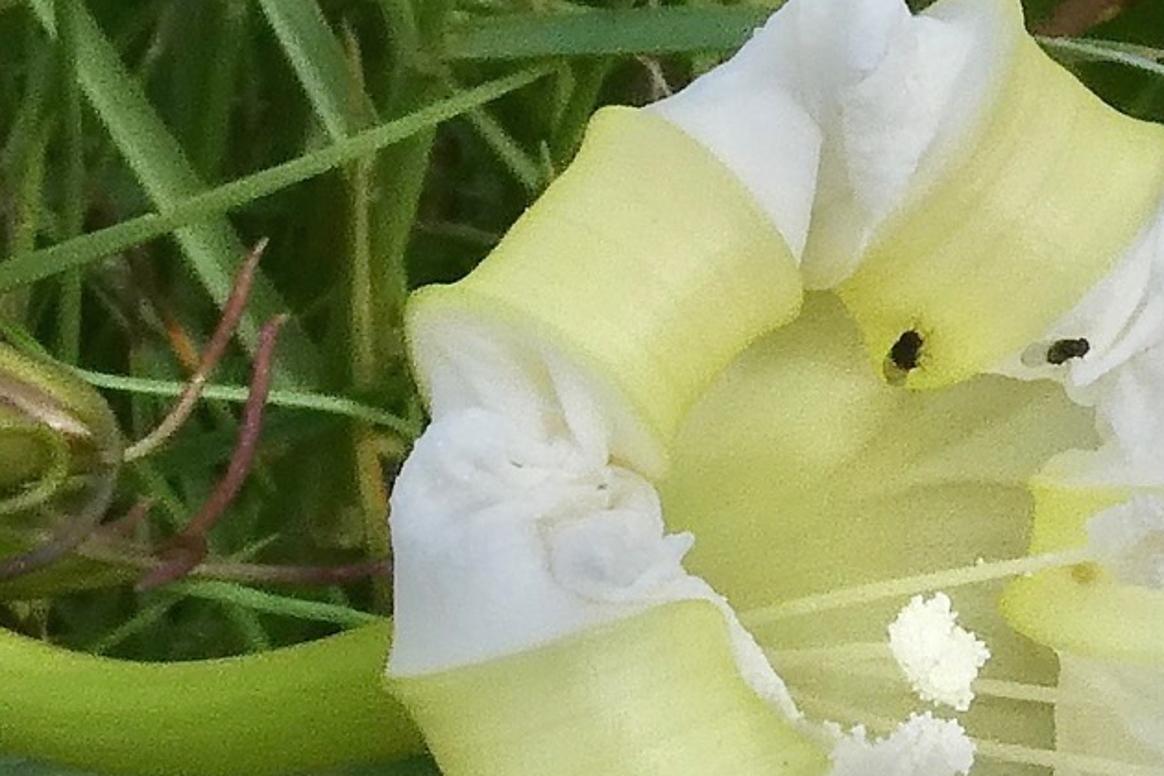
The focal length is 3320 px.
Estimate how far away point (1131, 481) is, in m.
0.17
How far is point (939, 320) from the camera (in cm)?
16.6
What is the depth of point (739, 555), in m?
0.17
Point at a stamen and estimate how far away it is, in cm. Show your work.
Position in the image: (917, 586)
Edges: (739, 618), (1092, 555)
Size in pixels = sqrt((1092 - 739)**2 + (618 - 555)**2) = 359 px
Physical size ~ 1.8 cm
Distance = focal length * physical size / size in pixels = 3320 * 1.8 / 359 = 16.6 cm
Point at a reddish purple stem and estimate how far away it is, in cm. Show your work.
Position in the image: (231, 475)
Edges: (154, 588), (287, 316)
Size in pixels = sqrt((287 - 154)**2 + (588 - 316)**2) = 303 px
Physical size ~ 1.5 cm
Distance = focal length * physical size / size in pixels = 3320 * 1.5 / 303 = 16.4 cm
